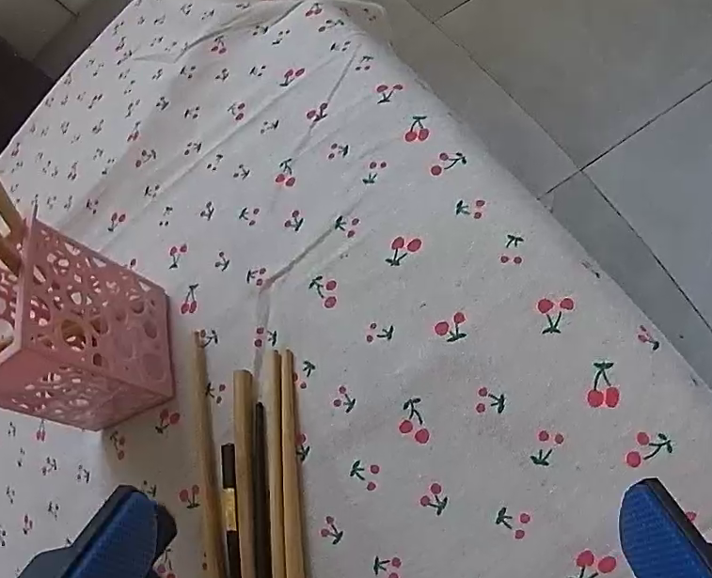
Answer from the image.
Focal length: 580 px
**Question:** does the spot at pixel x=386, y=463 exceed 4 inches in distance from the camera
True or false?
**Answer:** true

**Question:** Let me know the depth of the spot at pixel x=401, y=156. Report lengths in inches.
**Answer:** 11.0 inches

**Question:** What's the z-distance of the spot at pixel x=446, y=311 from the camera in inches?
**Answer:** 9.4 inches

**Question:** Please report the distance between the lens and the spot at pixel x=539, y=38. Report lengths in inches.
**Answer:** 23.5 inches

**Question:** What's the camera depth reading for the spot at pixel x=249, y=411 in inches?
**Answer:** 10.5 inches

**Question:** Is it the spot at pixel x=601, y=301 or the spot at pixel x=103, y=491 that's closer to the camera?
**Answer:** the spot at pixel x=601, y=301

**Question:** If you stretched a string from the spot at pixel x=601, y=301 straight to the spot at pixel x=446, y=311, how long would it be in inches?
**Answer:** 2.5 inches

**Question:** Could you work out the distance between the spot at pixel x=401, y=156 and the spot at pixel x=386, y=463 in inches?
**Answer:** 5.7 inches

